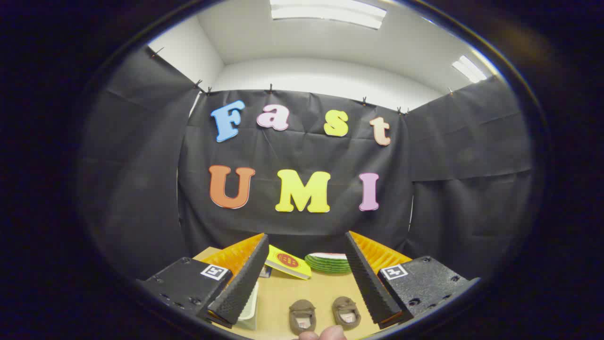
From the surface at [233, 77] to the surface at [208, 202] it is 1426 millimetres.
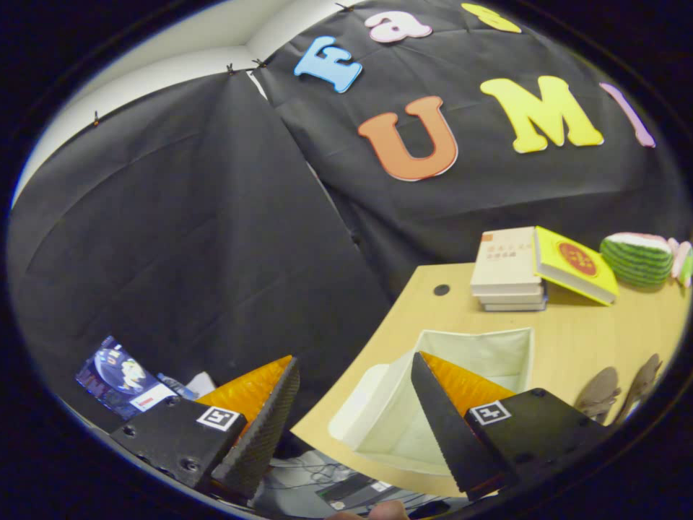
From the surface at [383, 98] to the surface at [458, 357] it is 880 millimetres.
